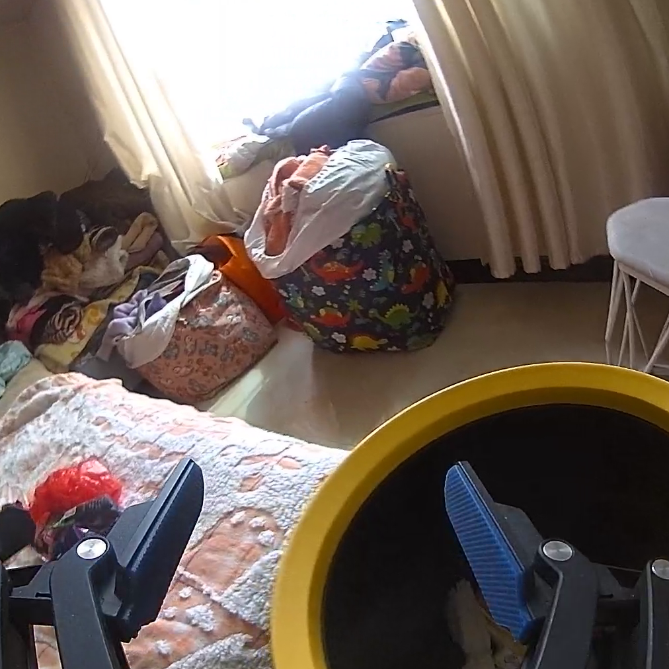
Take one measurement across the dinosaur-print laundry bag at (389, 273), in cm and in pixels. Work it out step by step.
True size ≈ 49.2 cm
Edge pixels: (318, 345), (429, 235)
Size in pixels = √((429 - 318)² + (345 - 235)²) = 156 px
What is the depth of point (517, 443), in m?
0.25
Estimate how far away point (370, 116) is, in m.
1.13
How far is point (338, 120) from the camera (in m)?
1.13
